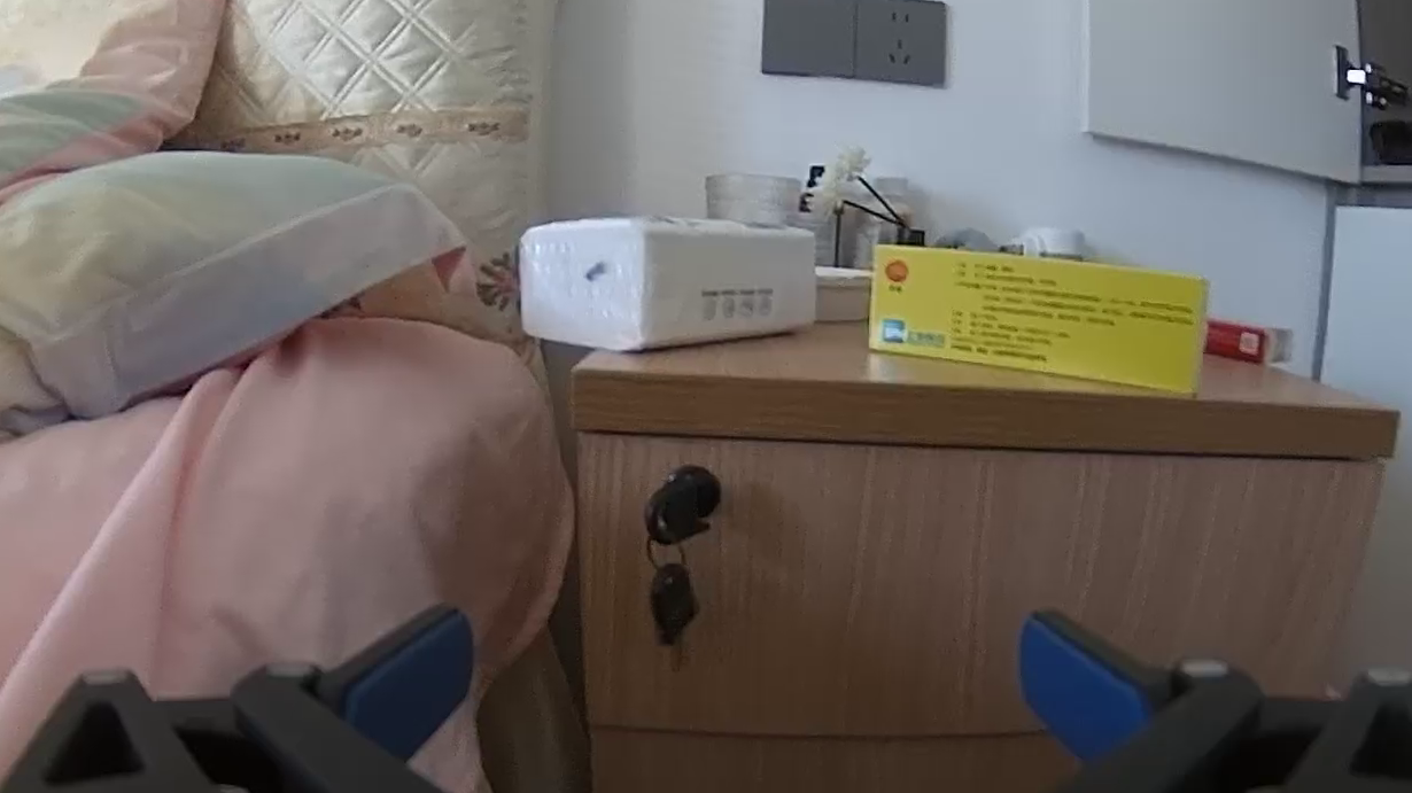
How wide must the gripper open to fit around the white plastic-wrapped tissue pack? About 5.6cm across.
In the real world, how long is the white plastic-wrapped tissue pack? It comes to about 15.4cm.
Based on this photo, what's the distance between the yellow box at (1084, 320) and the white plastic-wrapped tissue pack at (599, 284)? Approximately 21.7cm.
